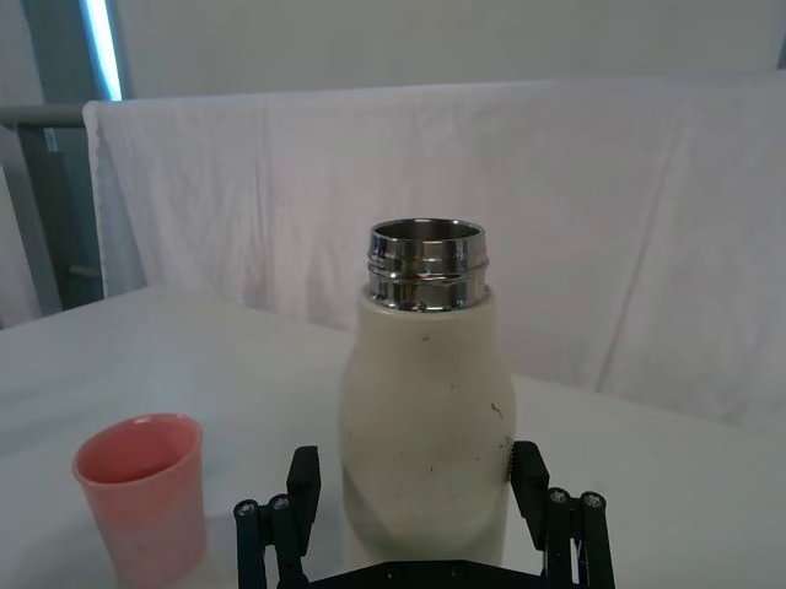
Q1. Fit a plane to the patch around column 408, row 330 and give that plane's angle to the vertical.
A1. 7°.

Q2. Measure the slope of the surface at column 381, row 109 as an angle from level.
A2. 85°.

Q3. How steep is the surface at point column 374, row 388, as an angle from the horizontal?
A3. 71°.

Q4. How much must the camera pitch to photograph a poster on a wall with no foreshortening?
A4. 19°.

